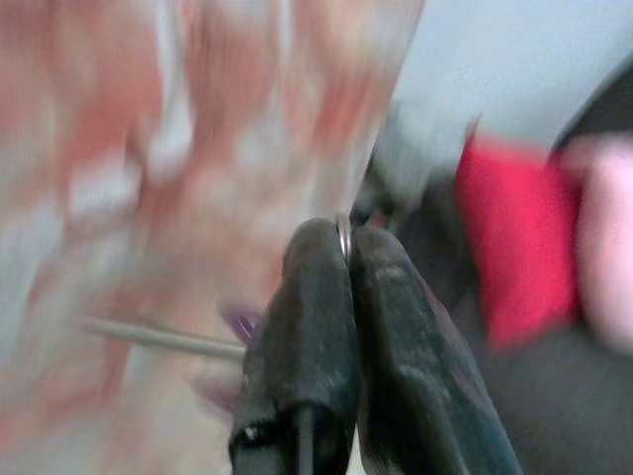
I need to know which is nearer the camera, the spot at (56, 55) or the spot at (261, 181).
the spot at (56, 55)
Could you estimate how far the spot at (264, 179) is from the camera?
approximately 19.2 cm
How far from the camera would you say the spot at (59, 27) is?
approximately 10.5 cm
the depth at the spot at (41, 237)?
approximately 13.5 cm
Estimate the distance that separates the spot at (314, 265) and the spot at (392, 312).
approximately 1.6 cm
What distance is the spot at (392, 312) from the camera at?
approximately 6.1 cm
